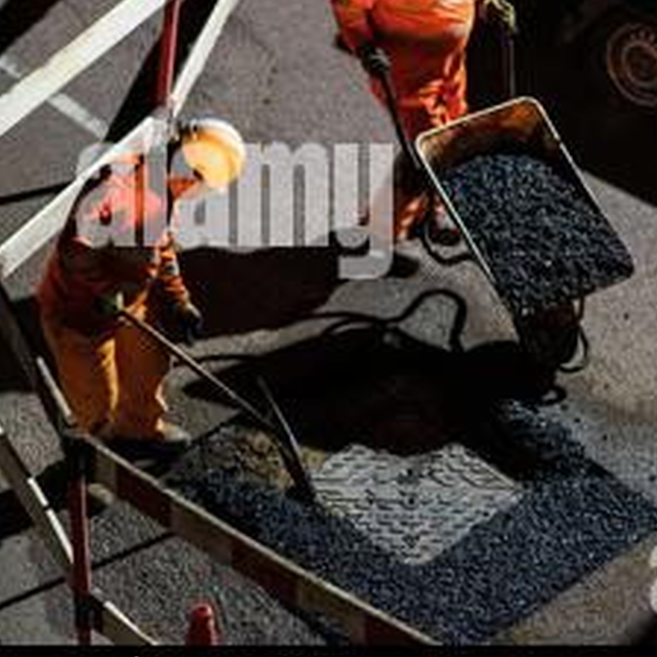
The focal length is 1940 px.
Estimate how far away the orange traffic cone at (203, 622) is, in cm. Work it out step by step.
Edge pixels: (201, 603), (201, 645)
Physical span ≈ 14.0 cm
Apparent span = 645 − 603 = 42 px
Depth = focal length × physical span / apparent span = 1940 × 14.0 / 42 = 646.7 cm
